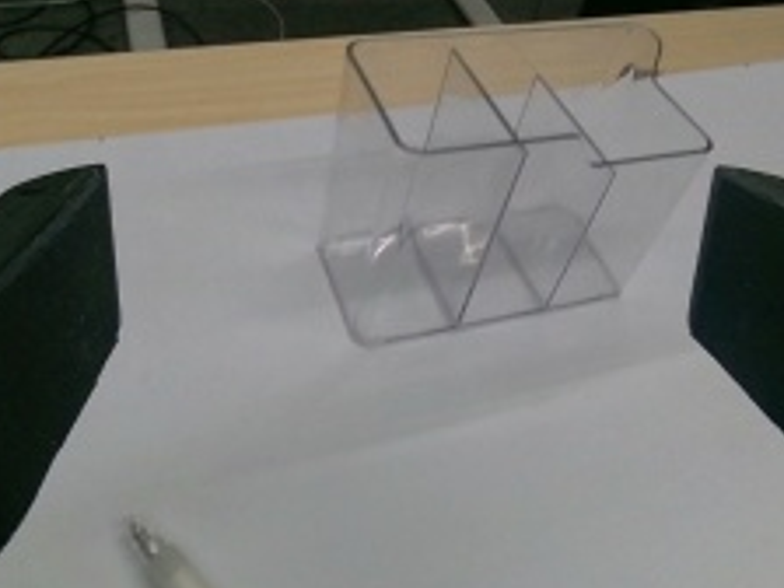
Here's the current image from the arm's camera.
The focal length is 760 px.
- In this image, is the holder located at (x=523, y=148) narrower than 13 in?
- yes
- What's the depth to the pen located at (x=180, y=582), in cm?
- 22.3 cm
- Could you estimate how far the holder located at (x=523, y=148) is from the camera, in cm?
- 23.8 cm
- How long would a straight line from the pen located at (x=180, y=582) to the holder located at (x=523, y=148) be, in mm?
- 167 mm
